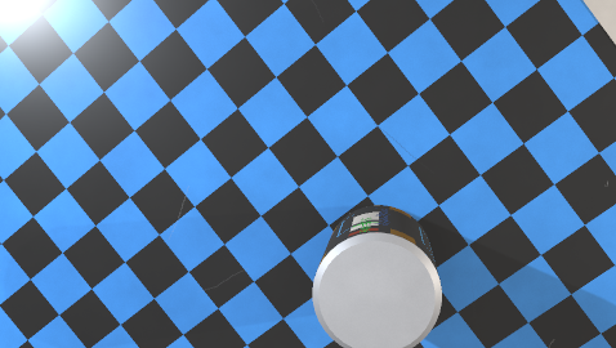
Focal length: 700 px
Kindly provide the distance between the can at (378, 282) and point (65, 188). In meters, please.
~0.264 m
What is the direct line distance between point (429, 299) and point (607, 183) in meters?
~0.174 m
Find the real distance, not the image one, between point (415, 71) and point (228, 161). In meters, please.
~0.147 m
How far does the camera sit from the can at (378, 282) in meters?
~0.391 m
